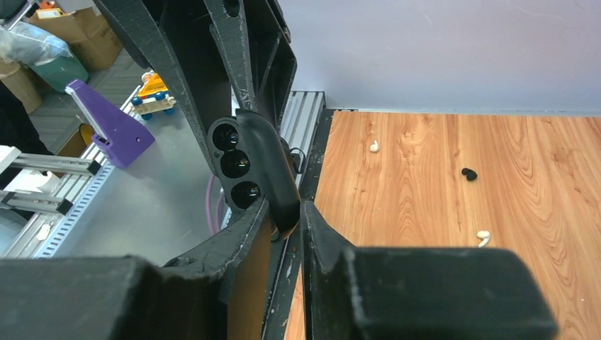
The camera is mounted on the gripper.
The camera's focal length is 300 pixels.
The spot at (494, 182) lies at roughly 54 cm from the camera.
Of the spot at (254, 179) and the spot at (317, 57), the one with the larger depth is the spot at (317, 57).
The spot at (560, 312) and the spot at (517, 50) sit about 46 cm from each other.
